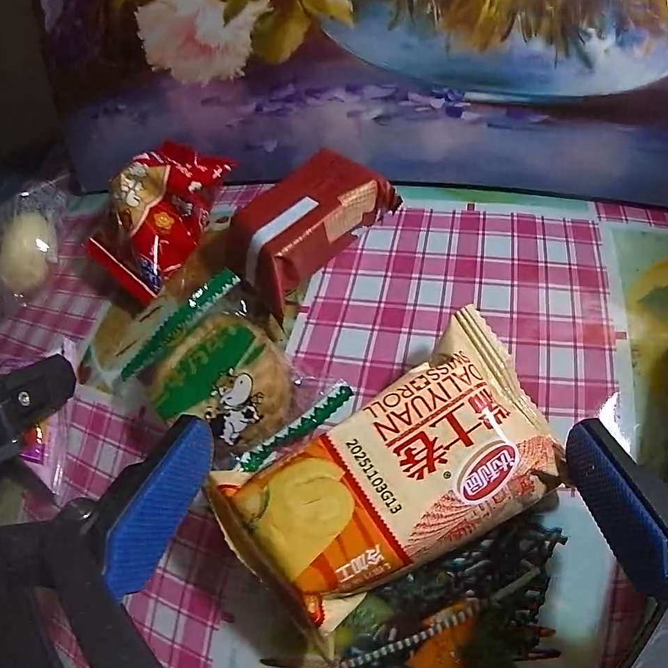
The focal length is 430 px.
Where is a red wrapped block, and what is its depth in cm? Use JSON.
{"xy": [310, 222], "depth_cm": 17.0}
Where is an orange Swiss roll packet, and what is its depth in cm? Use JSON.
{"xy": [386, 471], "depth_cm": 9.8}
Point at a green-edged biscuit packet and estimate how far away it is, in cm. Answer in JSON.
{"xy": [220, 374], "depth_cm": 13.8}
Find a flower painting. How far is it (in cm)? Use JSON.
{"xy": [448, 14], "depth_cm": 15.4}
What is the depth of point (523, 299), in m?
0.166
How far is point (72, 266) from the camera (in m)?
0.225
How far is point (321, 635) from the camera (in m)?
0.083
